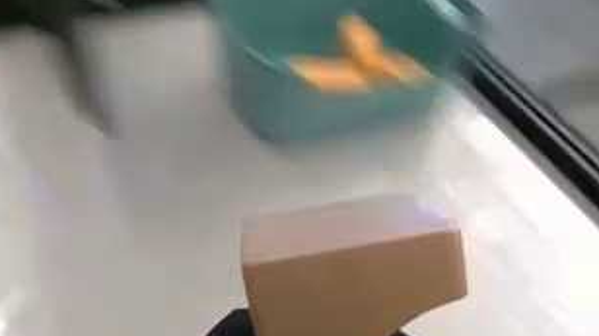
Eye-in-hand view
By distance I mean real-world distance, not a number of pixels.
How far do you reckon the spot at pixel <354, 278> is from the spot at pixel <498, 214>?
410 mm
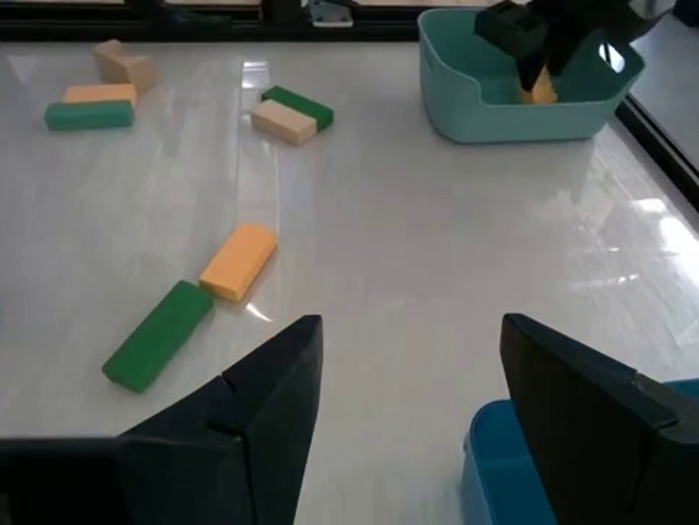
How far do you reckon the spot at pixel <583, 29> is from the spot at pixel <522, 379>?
442 mm
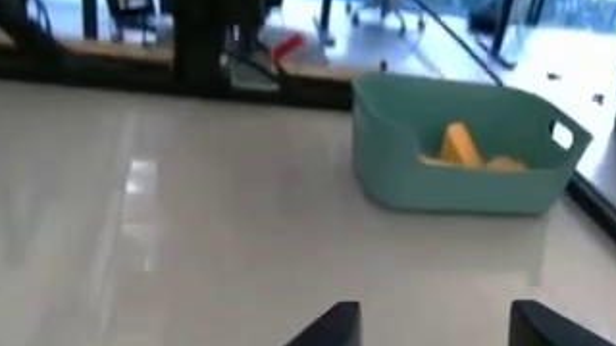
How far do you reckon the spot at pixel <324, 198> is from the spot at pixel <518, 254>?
165 mm
